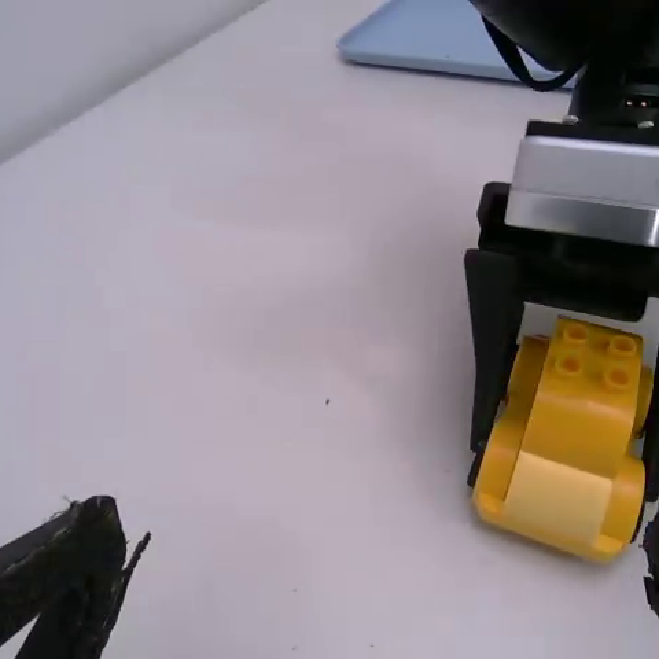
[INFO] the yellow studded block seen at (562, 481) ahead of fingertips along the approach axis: 0.07 m
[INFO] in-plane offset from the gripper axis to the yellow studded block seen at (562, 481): Right by 0.06 m and down by 0.05 m
